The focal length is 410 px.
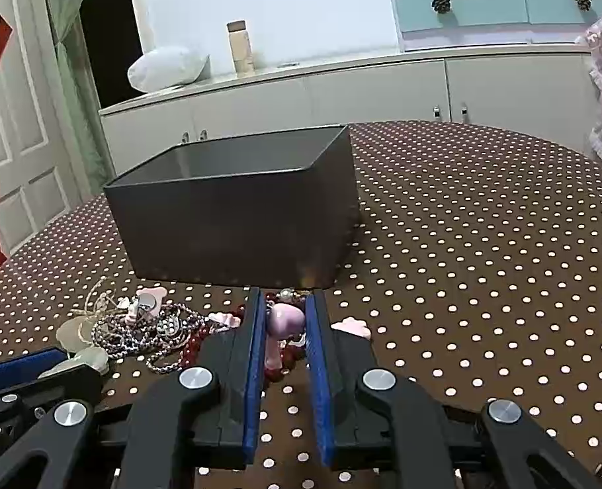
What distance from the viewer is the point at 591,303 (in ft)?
0.526

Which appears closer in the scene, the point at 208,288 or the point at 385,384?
the point at 385,384

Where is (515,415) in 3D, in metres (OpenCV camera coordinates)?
(0.043, 0.035, 0.069)

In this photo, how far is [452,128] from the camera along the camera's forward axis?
18.03 inches

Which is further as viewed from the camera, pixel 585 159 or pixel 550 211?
pixel 585 159

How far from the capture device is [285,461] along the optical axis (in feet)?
0.429

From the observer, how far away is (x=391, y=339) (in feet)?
0.585

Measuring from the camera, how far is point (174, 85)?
57.01 inches

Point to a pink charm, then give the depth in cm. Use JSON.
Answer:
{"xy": [284, 318], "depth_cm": 12.3}

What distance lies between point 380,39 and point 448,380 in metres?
1.404

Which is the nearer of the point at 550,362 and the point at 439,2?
the point at 550,362

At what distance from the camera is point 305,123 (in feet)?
3.557

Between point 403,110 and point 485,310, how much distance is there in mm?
906

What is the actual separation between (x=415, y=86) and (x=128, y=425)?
3.381 ft

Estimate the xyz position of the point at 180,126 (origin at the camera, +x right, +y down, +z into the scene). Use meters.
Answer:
(-0.379, -0.365, 1.205)

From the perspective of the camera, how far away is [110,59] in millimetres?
2123

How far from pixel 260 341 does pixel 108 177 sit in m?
2.690

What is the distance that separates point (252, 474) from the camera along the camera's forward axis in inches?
5.00
